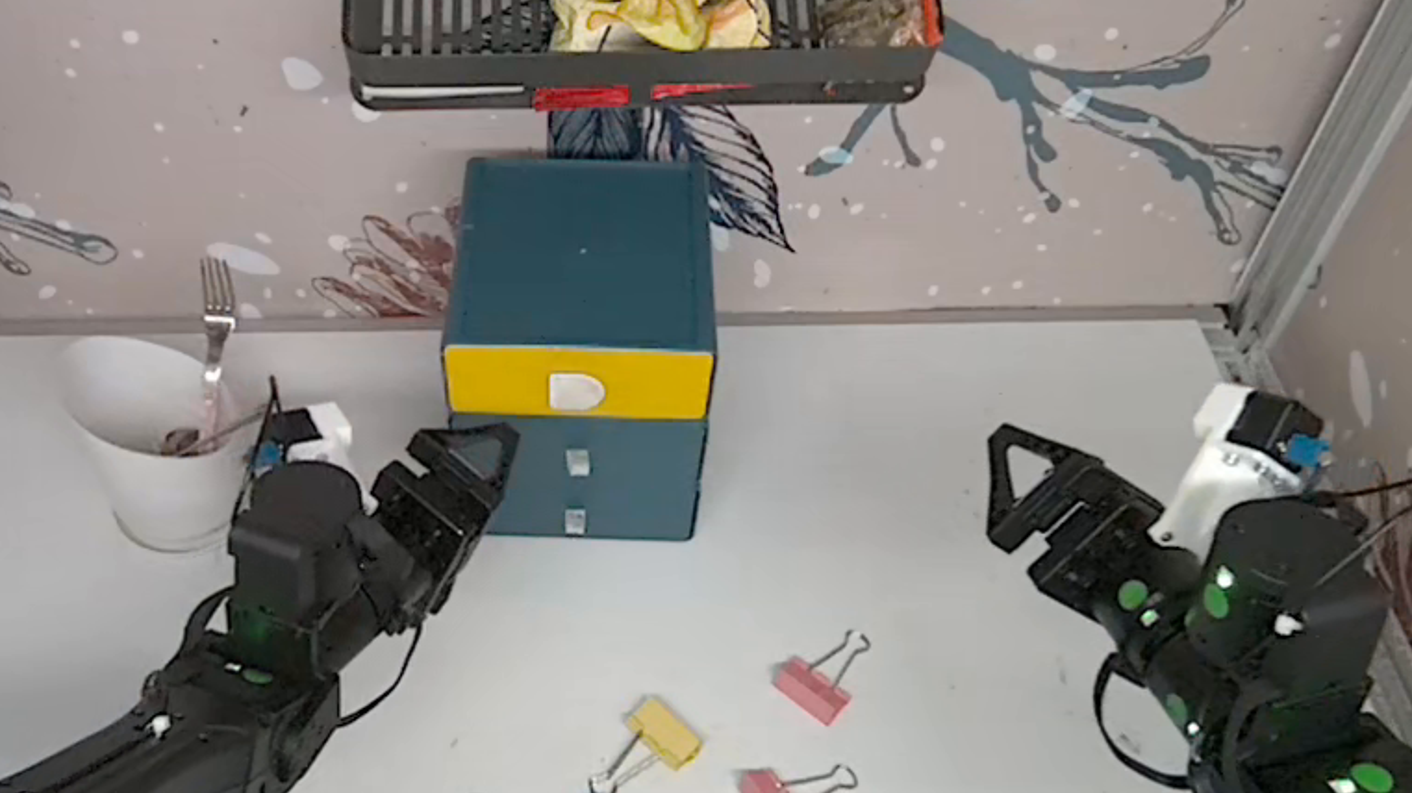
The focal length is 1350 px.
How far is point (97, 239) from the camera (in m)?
1.214
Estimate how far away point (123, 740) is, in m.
0.585
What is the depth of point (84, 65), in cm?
108.5
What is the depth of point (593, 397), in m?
0.932
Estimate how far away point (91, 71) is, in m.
1.087
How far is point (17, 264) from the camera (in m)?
1.229
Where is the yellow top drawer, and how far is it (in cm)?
(473, 380), 93.2 cm
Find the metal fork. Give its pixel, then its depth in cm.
(219, 276), 103.4 cm
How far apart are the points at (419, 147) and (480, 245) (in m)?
0.217
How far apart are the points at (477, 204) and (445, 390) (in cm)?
15.6
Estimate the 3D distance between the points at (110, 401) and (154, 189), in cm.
23.0
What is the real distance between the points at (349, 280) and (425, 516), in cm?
52.4
